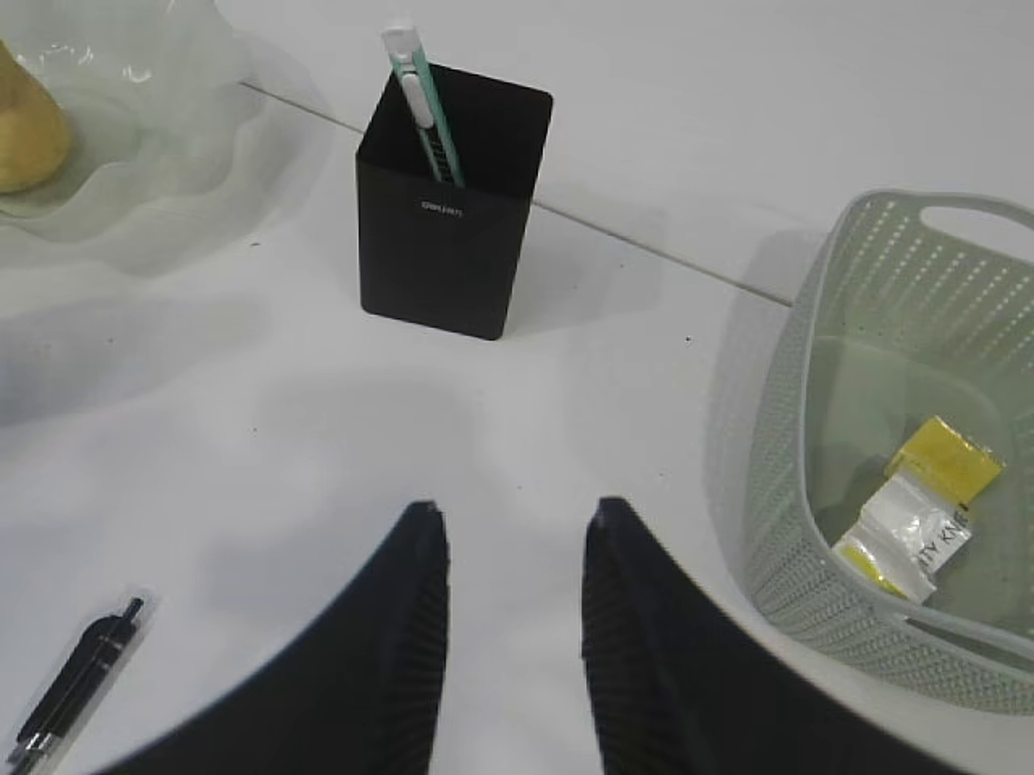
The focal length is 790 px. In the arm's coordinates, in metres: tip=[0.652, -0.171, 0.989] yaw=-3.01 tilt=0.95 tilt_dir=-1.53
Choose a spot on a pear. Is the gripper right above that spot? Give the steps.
Pear: pixel (25, 136)
Spot straight below the gripper: (431, 695)
Offset right in the picture ≈ -0.210 m
Offset up in the picture ≈ 0.254 m
Picture right, in the arm's axes = (cos(yaw), sin(yaw)) = (cos(-3.01), sin(-3.01)) = (-0.991, -0.131)
Picture up, in the arm's axes = (-sin(yaw), cos(yaw)) = (0.131, -0.991)
Move = offset right * picture right + offset up * picture up = -0.210 * (-0.991, -0.131) + 0.254 * (0.131, -0.991) = (0.241, -0.224) m
New position = tip + move = (0.652, -0.171) + (0.241, -0.224) = (0.893, -0.395) m
Length of the move = sqrt(0.241^2 + (-0.224)^2) = 0.329 m
Lined up (within 0.02 m)? 0.329 >= 0.02, so no
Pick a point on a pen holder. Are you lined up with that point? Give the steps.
Pen holder: pixel (449, 210)
Spot straight below the gripper: (431, 695)
Offset right in the picture ≈ -0.004 m
Offset up in the picture ≈ 0.181 m
Picture right, in the arm's axes = (cos(yaw), sin(yaw)) = (cos(-3.01), sin(-3.01)) = (-0.991, -0.131)
Picture up, in the arm's axes = (-sin(yaw), cos(yaw)) = (0.131, -0.991)
Move = offset right * picture right + offset up * picture up = -0.004 * (-0.991, -0.131) + 0.181 * (0.131, -0.991) = (0.028, -0.179) m
New position = tip + move = (0.652, -0.171) + (0.028, -0.179) = (0.680, -0.350) m
Length of the move = sqrt(0.028^2 + (-0.179)^2) = 0.181 m
Lined up (within 0.02 m)? 0.181 >= 0.02, so no
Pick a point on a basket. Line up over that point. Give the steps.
Basket: pixel (857, 436)
Spot straight below the gripper: (431, 695)
Offset right in the picture ≈ 0.207 m
Offset up in the picture ≈ 0.120 m
Picture right, in the arm's axes = (cos(yaw), sin(yaw)) = (cos(-3.01), sin(-3.01)) = (-0.991, -0.131)
Picture up, in the arm's axes = (-sin(yaw), cos(yaw)) = (0.131, -0.991)
Move = offset right * picture right + offset up * picture up = 0.207 * (-0.991, -0.131) + 0.120 * (0.131, -0.991) = (-0.189, -0.146) m
New position = tip + move = (0.652, -0.171) + (-0.189, -0.146) = (0.463, -0.317) m
Length of the move = sqrt((-0.189)^2 + (-0.146)^2) = 0.239 m
Lined up before the move (within 0.02 m)? 0.239 >= 0.02, so no
